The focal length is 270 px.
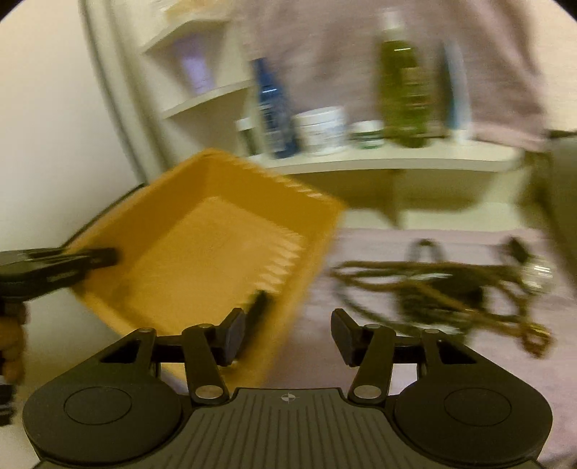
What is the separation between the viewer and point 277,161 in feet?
1.242

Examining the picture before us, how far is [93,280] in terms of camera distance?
0.215 metres

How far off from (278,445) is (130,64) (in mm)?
670

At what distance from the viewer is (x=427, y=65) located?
24.9cm

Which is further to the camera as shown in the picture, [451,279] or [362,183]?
[362,183]

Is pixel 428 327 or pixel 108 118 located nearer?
pixel 428 327

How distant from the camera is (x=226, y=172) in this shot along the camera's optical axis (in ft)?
1.178

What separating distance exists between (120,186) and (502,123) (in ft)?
2.371

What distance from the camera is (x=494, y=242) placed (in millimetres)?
253

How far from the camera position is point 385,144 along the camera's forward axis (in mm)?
324

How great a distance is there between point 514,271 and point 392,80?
0.258 meters

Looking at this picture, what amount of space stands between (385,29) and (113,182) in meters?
0.589

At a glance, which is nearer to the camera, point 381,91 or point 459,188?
point 381,91

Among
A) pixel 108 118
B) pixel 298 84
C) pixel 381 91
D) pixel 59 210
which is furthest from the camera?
pixel 108 118

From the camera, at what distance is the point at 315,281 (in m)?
0.296

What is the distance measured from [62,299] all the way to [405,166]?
64.3 centimetres

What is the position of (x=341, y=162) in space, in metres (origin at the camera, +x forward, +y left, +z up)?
(0.314, -0.067, 0.105)

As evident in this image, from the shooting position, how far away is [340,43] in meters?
0.277

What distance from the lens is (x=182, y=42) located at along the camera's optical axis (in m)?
0.307

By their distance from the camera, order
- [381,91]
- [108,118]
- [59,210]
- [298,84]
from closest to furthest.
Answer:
1. [381,91]
2. [298,84]
3. [59,210]
4. [108,118]

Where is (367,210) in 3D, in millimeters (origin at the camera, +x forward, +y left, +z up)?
(397, -122, 57)

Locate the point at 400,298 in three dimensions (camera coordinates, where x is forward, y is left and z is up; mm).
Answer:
(229, -104, -47)

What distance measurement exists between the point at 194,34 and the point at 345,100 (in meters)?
0.264
